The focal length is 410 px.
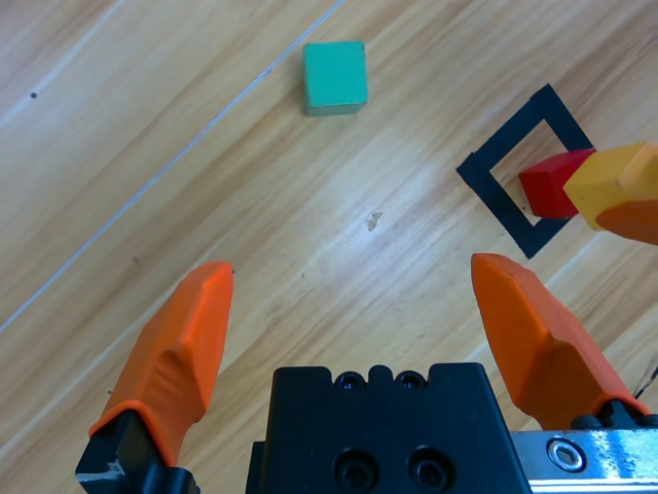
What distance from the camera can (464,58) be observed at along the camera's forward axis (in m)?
0.313

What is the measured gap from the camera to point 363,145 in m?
0.315

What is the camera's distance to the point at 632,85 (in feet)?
1.089

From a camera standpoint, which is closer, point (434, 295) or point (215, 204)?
point (215, 204)

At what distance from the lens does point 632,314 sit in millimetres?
365

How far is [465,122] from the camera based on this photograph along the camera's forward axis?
0.321m

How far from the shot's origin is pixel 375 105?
311 millimetres

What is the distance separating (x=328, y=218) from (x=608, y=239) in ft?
0.811

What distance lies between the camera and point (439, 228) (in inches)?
13.08

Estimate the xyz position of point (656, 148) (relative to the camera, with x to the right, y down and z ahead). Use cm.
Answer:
(19.7, -6.1, 24.0)

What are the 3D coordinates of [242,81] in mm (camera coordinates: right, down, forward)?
(-64, -124, 298)

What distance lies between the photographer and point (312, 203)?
0.318 metres

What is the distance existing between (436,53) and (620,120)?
0.555 ft

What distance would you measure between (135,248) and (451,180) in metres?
0.254

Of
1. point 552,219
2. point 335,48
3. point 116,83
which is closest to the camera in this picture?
point 335,48

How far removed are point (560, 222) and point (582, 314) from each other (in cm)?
8.7

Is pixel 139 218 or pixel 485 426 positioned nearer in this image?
pixel 485 426

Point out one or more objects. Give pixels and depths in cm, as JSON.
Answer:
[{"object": "black tape rectangular block", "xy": [492, 185], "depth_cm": 33.2}, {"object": "red cube", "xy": [550, 187], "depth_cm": 30.0}, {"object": "green cube", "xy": [335, 76], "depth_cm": 26.7}, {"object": "yellow cube", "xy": [615, 180], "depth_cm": 23.8}]
